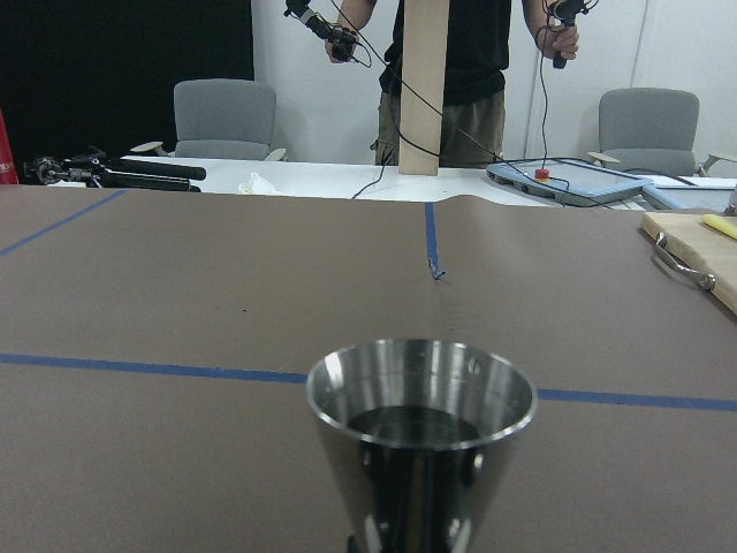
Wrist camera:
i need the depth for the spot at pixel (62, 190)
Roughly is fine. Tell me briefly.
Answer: Looks like 706 mm.
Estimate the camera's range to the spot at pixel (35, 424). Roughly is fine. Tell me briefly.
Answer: 285 mm from the camera.
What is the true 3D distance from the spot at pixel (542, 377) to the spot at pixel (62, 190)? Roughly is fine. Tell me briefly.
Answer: Estimated: 658 mm.
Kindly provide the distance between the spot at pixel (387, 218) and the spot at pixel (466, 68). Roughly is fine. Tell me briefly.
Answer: Roughly 1042 mm.
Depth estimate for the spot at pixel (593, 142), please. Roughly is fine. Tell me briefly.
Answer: About 2467 mm from the camera.
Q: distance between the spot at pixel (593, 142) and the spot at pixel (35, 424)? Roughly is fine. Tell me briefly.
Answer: That's roughly 2595 mm.
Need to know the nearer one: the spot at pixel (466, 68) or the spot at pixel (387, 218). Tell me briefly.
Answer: The spot at pixel (387, 218) is closest.
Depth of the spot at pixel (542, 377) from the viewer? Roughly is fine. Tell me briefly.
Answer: Its depth is about 333 mm.
